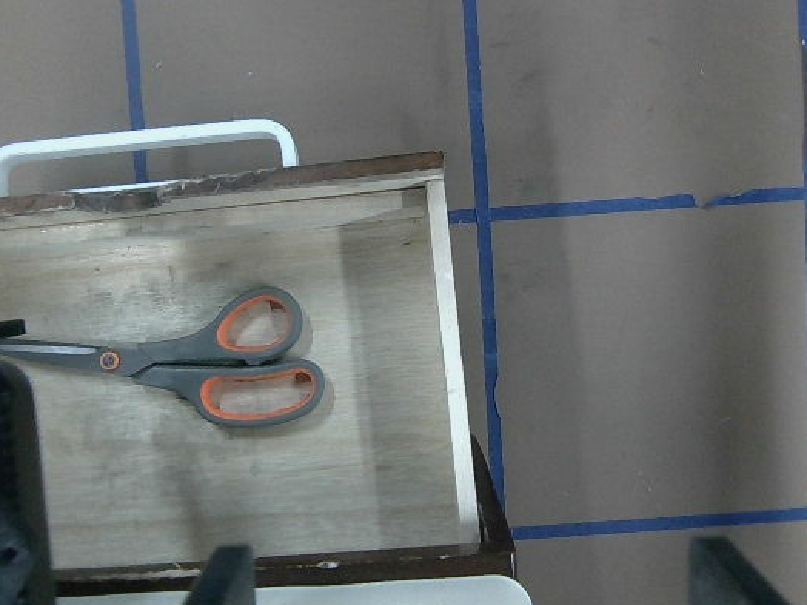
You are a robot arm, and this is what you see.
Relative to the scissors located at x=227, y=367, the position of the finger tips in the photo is lower.
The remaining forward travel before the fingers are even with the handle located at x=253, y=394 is 25 centimetres.
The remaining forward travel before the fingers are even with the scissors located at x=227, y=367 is 25 centimetres.
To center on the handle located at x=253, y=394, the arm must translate left.
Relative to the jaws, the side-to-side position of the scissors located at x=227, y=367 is 12 centimetres left.
